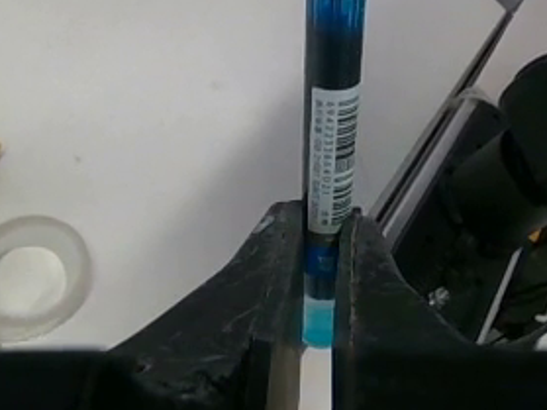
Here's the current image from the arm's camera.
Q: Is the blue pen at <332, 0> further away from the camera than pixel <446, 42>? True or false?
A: false
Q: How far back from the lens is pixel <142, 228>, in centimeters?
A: It's 38.8 cm away.
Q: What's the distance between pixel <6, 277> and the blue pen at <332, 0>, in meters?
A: Approximately 0.253 m.
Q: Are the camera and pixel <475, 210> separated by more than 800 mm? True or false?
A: false
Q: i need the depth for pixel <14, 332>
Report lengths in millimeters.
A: It's about 329 mm away.
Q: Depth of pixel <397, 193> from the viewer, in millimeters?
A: 482 mm from the camera.
